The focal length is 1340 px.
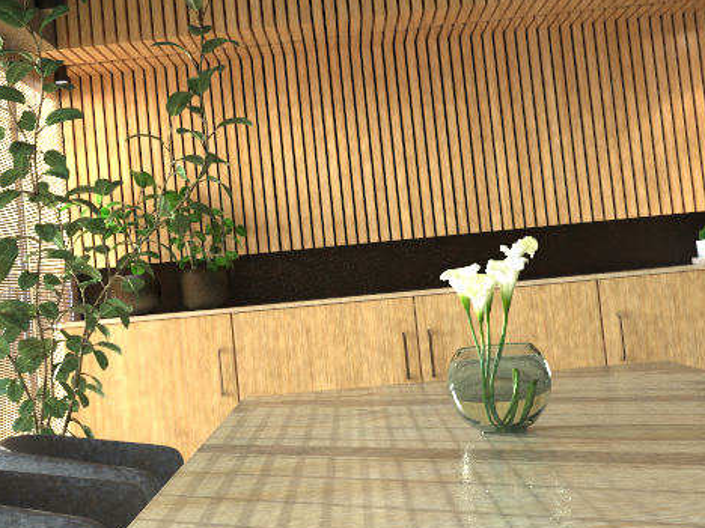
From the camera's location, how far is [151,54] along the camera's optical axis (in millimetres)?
9094

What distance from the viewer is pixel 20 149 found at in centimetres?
642

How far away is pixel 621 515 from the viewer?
2.51 meters

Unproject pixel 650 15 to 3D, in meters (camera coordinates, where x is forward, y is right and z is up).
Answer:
(9.64, 2.12, 1.78)

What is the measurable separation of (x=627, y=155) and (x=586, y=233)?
64 centimetres

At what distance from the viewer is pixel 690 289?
9073mm

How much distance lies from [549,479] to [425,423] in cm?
128

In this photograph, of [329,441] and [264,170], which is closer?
[329,441]

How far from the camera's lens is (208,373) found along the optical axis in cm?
907

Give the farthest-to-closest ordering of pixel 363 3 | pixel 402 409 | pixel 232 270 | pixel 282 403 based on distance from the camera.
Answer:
pixel 232 270
pixel 363 3
pixel 282 403
pixel 402 409

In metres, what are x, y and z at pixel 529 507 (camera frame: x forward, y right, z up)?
(2.65, 0.34, -0.47)

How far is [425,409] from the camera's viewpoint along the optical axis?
15.2 feet

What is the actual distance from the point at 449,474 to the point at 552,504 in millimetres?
516

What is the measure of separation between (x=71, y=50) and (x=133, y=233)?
1575 mm

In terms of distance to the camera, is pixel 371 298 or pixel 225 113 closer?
pixel 371 298

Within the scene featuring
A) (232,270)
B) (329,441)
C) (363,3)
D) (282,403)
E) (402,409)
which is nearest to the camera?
(329,441)

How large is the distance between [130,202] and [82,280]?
72cm

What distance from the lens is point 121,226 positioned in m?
9.37

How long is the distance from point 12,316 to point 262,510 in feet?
12.3

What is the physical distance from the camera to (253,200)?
9884 mm

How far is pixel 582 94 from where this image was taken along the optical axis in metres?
9.69

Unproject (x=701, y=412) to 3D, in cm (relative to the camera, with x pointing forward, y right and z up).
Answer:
(392, 98, -42)

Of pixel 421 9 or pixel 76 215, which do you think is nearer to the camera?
pixel 421 9
